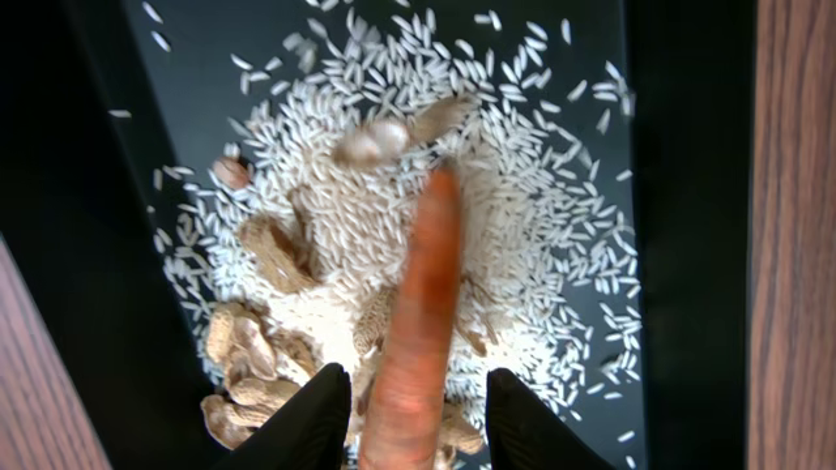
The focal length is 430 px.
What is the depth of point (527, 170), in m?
0.136
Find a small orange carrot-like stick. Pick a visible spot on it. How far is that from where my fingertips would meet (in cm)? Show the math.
Where the fingertips would meet: pixel (415, 386), depth ≈ 9.5 cm
Small orange carrot-like stick: pixel (399, 443), depth ≈ 12.6 cm
Ahead = object depth - fingertip depth = 12.6 - 9.5 = 3.1 cm
Right of the fingertips ≈ -0.5 cm
Down from the fingertips ≈ 2.8 cm
Straight-line distance = √(ahead² + right² + down²) = √(3.1² + (-0.5)² + 2.8²) = 4.2 cm
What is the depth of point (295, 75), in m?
0.131
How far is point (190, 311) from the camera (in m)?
0.156
